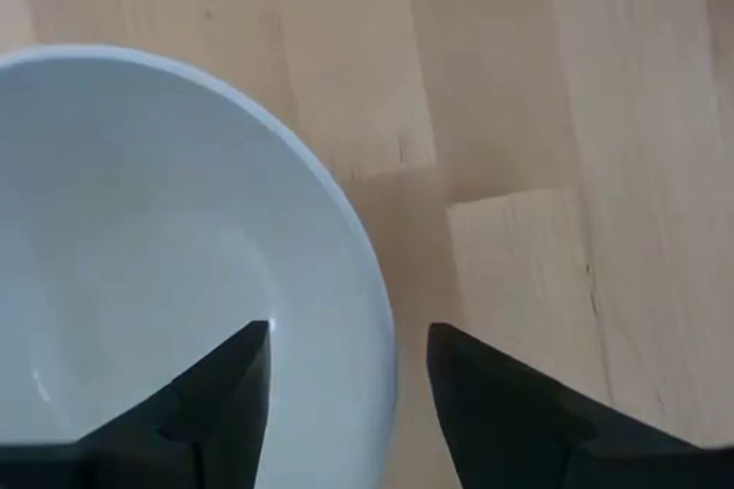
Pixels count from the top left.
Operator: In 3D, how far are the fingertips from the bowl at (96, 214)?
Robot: 9.2 centimetres.
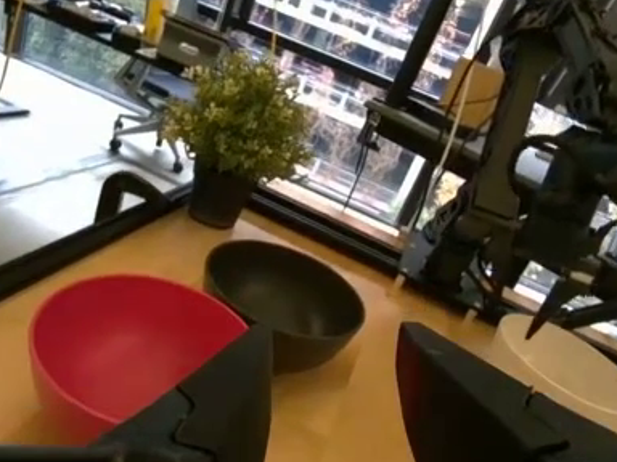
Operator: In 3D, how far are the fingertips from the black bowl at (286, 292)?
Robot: 43.3 centimetres.
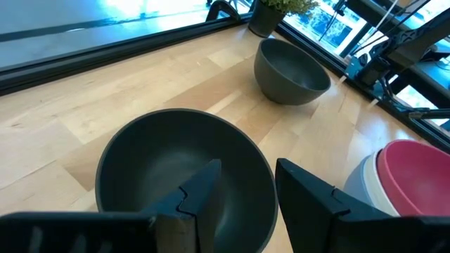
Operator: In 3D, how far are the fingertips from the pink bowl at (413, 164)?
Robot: 33.8 centimetres.
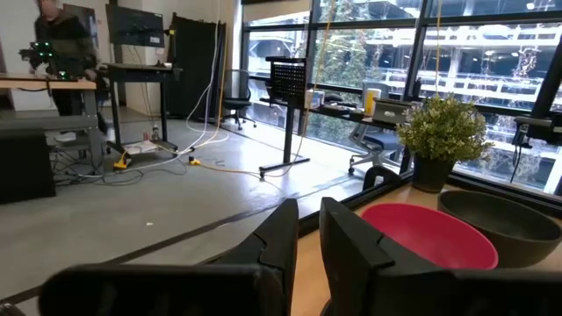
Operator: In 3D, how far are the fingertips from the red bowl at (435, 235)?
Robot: 35.6 centimetres.
